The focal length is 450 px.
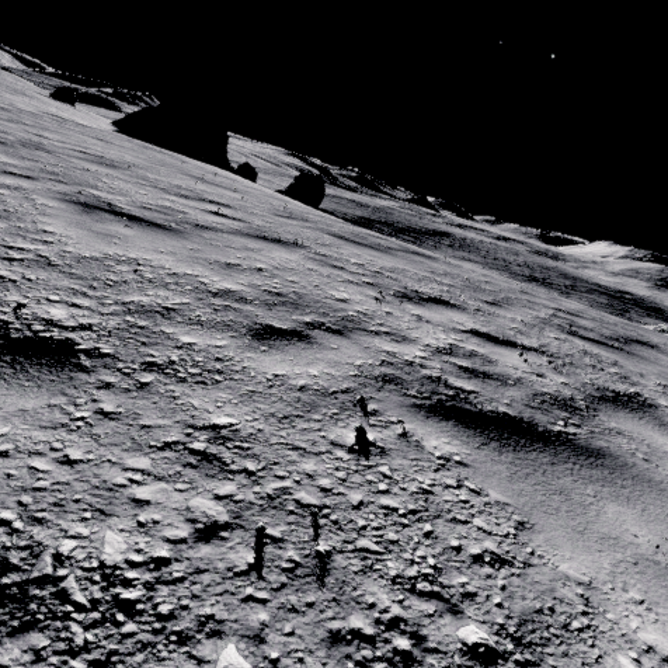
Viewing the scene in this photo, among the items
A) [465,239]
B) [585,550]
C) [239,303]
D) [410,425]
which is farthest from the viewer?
[465,239]

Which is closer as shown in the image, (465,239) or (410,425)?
(410,425)

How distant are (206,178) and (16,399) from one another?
991 cm

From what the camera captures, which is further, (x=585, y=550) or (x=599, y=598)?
(x=585, y=550)

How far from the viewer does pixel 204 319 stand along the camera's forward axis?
2683 millimetres

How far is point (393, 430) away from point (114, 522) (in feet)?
3.90

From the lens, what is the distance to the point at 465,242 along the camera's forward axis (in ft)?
228

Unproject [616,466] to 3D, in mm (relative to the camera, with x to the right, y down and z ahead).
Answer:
(1506, 701, 2329)

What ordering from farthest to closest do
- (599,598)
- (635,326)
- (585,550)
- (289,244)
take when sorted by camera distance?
(635,326)
(289,244)
(585,550)
(599,598)

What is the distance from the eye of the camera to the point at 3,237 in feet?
9.97

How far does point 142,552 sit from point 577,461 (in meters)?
2.05

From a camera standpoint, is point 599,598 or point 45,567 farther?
point 599,598

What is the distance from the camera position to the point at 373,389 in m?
2.41

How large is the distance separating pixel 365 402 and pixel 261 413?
572 millimetres

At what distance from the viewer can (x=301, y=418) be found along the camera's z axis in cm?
195

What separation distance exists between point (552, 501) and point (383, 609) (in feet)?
3.38

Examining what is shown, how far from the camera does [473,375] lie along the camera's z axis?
3.04 meters

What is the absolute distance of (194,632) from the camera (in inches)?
40.7

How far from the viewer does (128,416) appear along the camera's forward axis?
1671 millimetres

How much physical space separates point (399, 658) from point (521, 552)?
660mm

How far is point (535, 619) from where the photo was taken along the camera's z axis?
129cm

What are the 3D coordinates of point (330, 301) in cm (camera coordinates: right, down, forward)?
(-2, -28, 378)

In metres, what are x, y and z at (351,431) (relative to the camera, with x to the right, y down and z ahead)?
(0.08, 0.42, 1.97)
